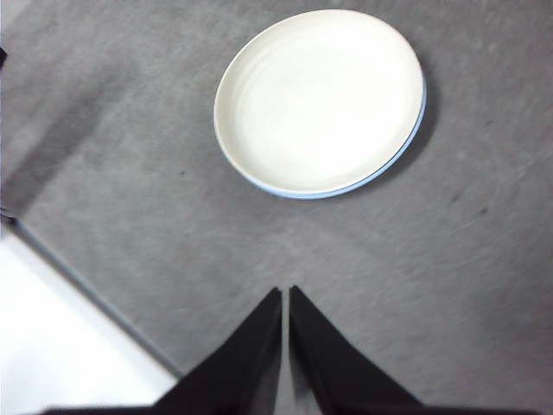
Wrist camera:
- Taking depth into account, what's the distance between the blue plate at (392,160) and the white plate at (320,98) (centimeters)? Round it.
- 11 cm
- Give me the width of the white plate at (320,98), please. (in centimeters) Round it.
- 20 cm
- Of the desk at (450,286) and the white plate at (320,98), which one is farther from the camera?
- the white plate
